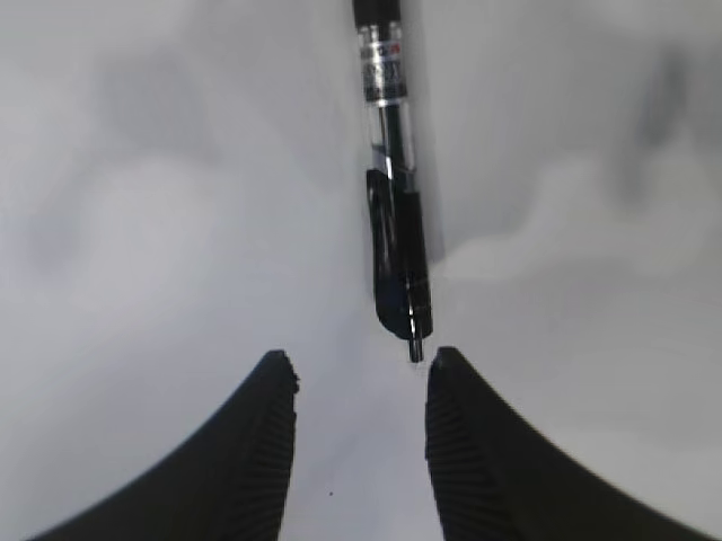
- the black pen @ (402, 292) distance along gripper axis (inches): 1.4
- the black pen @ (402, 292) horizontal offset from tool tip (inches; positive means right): 0.5
